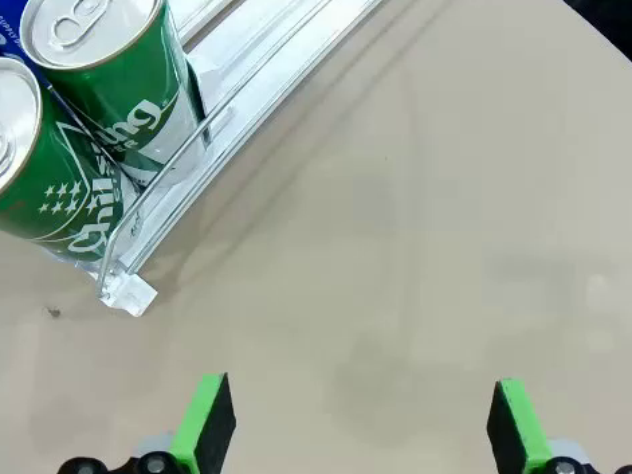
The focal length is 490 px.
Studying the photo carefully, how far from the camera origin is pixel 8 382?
9.54 inches

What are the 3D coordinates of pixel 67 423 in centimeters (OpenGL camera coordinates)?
(-14.6, -10.6, -24.1)

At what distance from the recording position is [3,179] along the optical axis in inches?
4.88

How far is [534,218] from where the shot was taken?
28.2 cm

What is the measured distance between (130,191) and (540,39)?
0.966ft

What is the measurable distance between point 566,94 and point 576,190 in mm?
72

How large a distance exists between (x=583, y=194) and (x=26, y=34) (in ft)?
1.047

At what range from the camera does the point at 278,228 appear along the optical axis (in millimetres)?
270

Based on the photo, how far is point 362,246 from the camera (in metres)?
0.271

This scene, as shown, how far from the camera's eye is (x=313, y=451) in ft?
0.816

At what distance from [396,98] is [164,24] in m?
0.174

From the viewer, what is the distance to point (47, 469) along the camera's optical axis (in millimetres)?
235

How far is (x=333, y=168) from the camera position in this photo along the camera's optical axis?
27.8 cm

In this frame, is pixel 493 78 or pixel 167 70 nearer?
pixel 167 70

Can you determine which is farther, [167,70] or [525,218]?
[525,218]

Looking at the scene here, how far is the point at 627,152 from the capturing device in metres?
0.298

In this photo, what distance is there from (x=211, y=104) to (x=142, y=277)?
107mm

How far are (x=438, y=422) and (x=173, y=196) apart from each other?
0.644 ft

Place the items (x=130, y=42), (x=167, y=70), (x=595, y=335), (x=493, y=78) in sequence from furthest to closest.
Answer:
1. (x=493, y=78)
2. (x=595, y=335)
3. (x=167, y=70)
4. (x=130, y=42)

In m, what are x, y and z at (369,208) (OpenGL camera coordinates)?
(0.031, 0.016, -0.275)

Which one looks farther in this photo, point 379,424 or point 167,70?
point 379,424

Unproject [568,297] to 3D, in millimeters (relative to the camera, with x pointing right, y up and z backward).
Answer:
(158, -37, -274)

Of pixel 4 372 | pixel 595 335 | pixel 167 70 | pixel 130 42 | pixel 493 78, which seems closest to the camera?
pixel 130 42
